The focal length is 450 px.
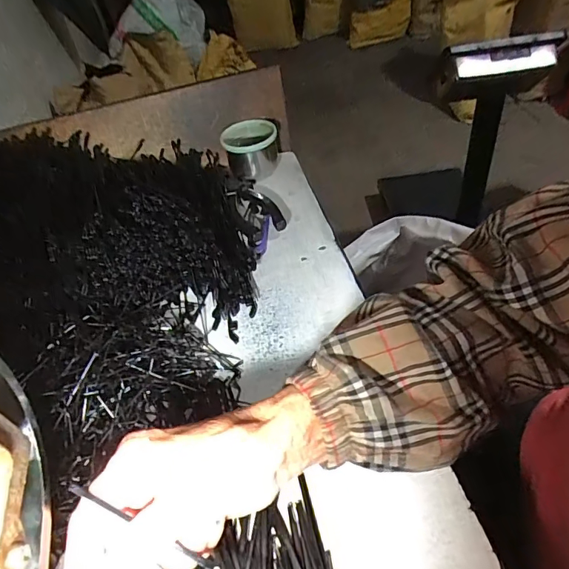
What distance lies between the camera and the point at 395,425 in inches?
10.38

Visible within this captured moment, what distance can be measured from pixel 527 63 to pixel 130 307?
0.96m

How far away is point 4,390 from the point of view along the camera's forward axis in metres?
0.21

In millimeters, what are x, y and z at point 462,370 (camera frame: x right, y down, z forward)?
(115, 56, 287)

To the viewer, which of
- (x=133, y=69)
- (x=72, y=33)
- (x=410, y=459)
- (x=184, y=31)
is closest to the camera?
(x=410, y=459)

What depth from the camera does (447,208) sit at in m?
1.77

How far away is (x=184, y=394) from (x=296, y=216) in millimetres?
245

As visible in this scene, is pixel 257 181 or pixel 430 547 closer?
pixel 430 547

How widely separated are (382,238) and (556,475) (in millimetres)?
612

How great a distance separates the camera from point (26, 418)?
221 millimetres

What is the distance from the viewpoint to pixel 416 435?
0.866 ft

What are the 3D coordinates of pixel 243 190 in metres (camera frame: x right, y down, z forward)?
(-0.049, -0.113, 0.534)

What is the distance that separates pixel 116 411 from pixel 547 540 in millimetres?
336

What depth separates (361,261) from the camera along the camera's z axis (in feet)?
2.78

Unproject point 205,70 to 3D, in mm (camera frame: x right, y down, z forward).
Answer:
(-388, -1054, 2192)

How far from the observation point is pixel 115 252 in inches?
15.42

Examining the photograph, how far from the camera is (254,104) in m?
0.57

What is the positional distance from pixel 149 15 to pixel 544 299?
8.419 feet

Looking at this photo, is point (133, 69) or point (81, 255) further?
point (133, 69)

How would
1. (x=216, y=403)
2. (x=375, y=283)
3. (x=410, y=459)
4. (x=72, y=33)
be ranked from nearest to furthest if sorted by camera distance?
(x=410, y=459) < (x=216, y=403) < (x=375, y=283) < (x=72, y=33)

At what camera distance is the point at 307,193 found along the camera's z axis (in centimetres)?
53.8

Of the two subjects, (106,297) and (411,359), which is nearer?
(411,359)

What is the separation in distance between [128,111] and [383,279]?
58.8cm
